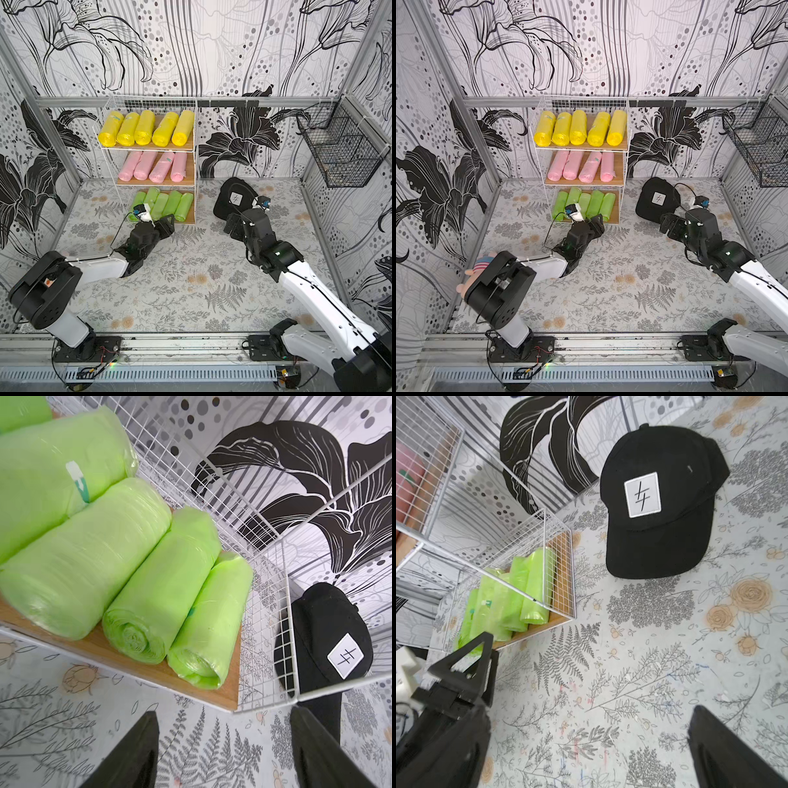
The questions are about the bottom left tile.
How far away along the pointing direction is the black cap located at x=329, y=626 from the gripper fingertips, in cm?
Approx. 21.5 centimeters.

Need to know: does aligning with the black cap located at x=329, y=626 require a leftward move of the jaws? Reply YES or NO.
NO

